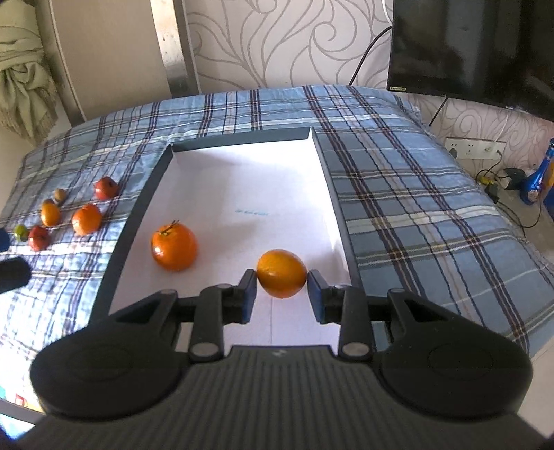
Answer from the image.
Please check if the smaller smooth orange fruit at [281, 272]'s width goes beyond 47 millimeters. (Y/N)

N

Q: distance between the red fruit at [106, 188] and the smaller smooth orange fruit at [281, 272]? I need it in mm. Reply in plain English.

Just about 267 millimeters.

